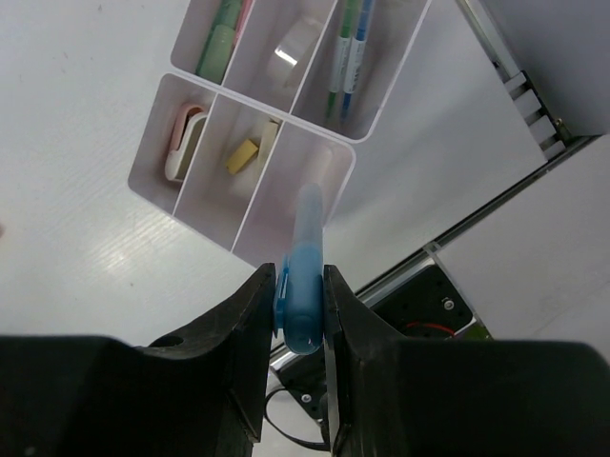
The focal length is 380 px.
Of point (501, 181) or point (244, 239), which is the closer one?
point (244, 239)

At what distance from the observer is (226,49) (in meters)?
0.309

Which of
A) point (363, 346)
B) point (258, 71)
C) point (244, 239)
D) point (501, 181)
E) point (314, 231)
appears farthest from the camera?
point (501, 181)

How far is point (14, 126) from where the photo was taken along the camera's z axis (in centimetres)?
33.7

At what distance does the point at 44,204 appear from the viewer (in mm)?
352

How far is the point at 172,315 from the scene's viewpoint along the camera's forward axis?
0.377 metres

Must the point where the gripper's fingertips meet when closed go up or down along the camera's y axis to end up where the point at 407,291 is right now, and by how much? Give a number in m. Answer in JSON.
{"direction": "down", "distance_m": 0.046}

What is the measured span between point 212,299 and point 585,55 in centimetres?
39.7

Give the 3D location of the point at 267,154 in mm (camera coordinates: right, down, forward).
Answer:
(-39, -61, 319)

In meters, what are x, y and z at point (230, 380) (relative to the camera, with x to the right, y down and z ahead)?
(-0.016, 0.031, 0.074)

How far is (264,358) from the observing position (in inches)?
4.68

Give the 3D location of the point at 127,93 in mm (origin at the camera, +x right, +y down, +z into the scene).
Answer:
(-167, -119, 333)

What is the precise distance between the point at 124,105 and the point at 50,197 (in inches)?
4.50

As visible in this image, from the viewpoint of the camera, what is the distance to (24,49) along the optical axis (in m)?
0.324

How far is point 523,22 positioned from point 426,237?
0.696ft

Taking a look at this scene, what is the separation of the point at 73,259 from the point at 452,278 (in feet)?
1.221

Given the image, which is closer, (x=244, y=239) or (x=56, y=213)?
(x=244, y=239)

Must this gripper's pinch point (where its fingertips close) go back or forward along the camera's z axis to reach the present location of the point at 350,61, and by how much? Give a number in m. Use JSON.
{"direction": "forward", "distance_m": 0.111}

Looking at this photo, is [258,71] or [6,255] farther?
[6,255]

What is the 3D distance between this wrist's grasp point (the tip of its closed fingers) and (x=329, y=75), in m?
0.177

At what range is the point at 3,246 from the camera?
1.178 feet

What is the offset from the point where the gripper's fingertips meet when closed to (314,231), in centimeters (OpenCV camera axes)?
(0.6, -1.6, 2.4)

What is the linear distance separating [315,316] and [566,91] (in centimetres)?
35.8

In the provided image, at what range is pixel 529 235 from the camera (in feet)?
1.183

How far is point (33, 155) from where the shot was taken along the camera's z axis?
34.2 cm

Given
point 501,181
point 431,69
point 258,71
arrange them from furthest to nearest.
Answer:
1. point 501,181
2. point 431,69
3. point 258,71

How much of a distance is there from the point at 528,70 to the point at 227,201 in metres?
0.312
